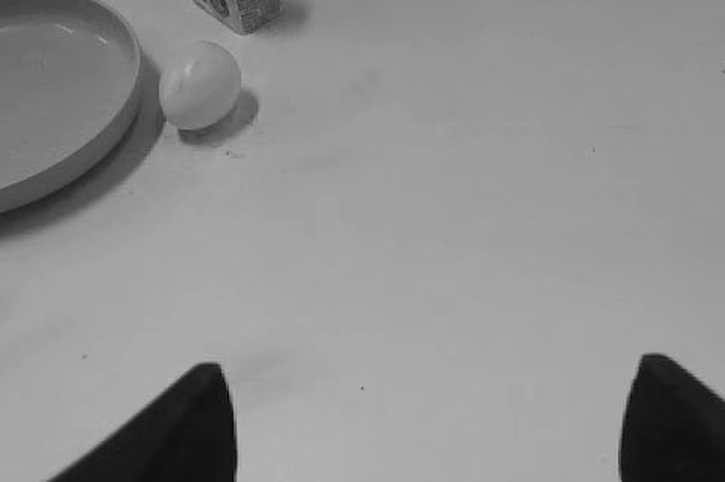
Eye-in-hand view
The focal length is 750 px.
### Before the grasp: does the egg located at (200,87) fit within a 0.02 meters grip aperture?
No

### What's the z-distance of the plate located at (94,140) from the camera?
Around 0.444 meters

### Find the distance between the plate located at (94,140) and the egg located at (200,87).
Around 0.069 meters

